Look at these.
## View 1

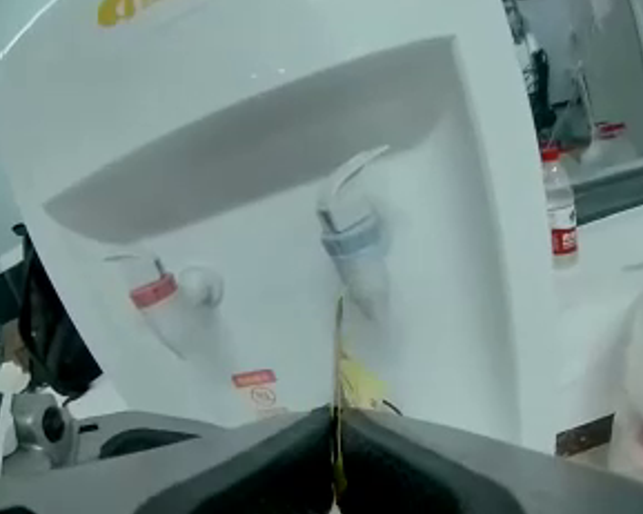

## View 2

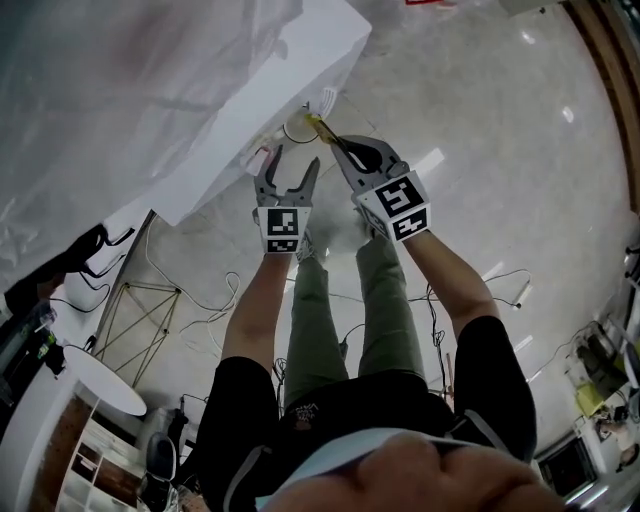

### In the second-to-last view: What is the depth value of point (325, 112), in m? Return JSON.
{"result_m": 0.159}

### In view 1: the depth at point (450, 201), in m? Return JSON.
{"result_m": 0.169}

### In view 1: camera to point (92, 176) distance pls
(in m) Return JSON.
{"result_m": 0.167}

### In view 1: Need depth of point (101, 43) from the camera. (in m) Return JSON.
{"result_m": 0.137}

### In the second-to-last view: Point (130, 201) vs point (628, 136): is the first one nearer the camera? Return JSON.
{"result": true}

